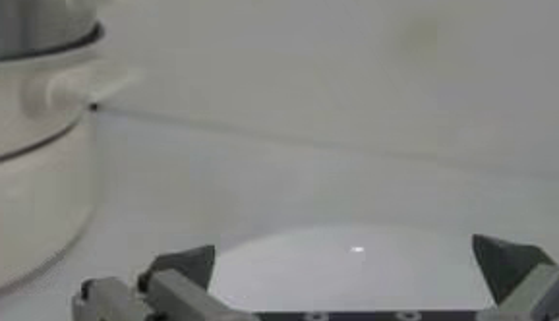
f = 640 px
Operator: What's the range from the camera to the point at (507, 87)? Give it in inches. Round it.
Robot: It's roughly 27 inches from the lens.
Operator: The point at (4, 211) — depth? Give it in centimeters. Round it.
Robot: The camera is 38 centimeters from the point at (4, 211).
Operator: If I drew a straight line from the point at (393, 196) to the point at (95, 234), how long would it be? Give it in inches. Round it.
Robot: Just about 11 inches.
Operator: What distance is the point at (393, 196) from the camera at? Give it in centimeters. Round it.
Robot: Looks like 61 centimeters.
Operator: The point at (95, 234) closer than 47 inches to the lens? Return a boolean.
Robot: true
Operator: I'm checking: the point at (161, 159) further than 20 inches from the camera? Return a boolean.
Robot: true
